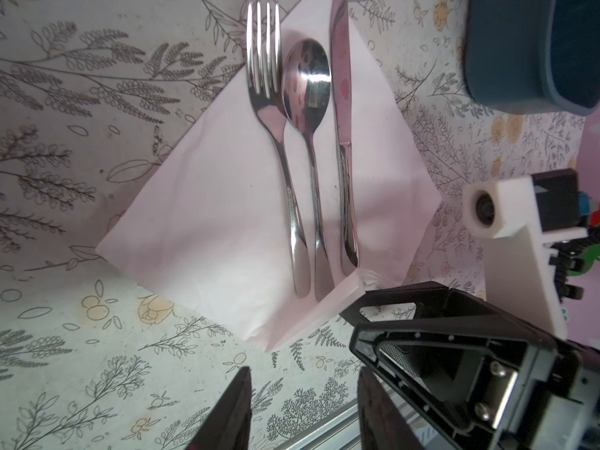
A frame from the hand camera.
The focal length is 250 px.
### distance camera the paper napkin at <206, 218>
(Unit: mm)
Roughly 147 mm.

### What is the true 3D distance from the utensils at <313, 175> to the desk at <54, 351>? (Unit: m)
Roughly 0.165 m.

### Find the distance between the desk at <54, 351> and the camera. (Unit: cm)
Roughly 12.4 cm.

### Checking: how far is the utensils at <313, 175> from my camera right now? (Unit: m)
Roughly 0.175 m.

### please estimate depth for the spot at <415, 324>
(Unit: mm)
Roughly 127 mm.

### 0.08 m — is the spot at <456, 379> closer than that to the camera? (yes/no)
No.

